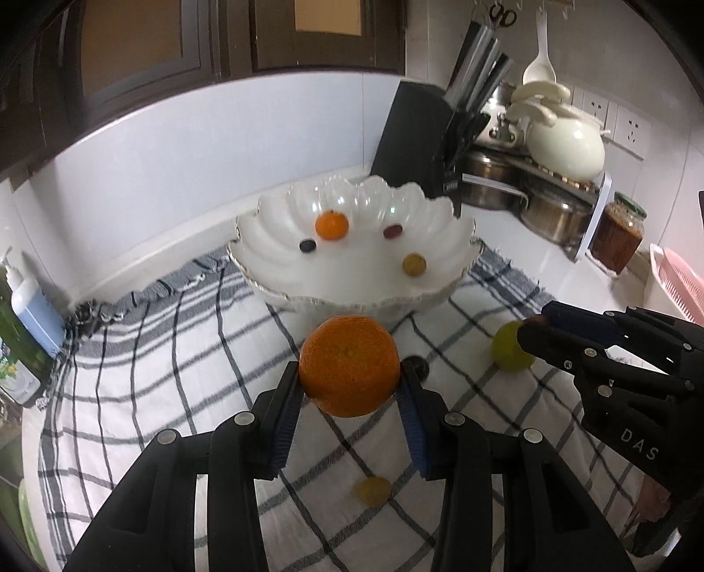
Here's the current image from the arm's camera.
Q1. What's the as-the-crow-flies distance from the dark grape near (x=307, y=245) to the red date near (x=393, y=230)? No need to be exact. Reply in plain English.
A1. The distance of the dark grape near (x=307, y=245) from the red date near (x=393, y=230) is about 5 inches.

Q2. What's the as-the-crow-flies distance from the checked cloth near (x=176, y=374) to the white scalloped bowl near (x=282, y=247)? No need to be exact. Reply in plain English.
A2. The distance of the checked cloth near (x=176, y=374) from the white scalloped bowl near (x=282, y=247) is about 8 inches.

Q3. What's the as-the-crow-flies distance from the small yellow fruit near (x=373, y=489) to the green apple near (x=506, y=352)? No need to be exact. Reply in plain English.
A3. The distance of the small yellow fruit near (x=373, y=489) from the green apple near (x=506, y=352) is about 6 inches.

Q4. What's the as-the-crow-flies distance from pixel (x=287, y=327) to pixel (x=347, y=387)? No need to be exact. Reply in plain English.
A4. The distance of pixel (x=287, y=327) from pixel (x=347, y=387) is about 7 inches.

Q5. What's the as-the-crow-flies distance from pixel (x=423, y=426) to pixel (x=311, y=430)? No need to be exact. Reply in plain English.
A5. The distance of pixel (x=423, y=426) from pixel (x=311, y=430) is about 6 inches.

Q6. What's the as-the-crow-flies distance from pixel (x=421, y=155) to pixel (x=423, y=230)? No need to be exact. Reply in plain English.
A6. The distance of pixel (x=421, y=155) from pixel (x=423, y=230) is about 5 inches.

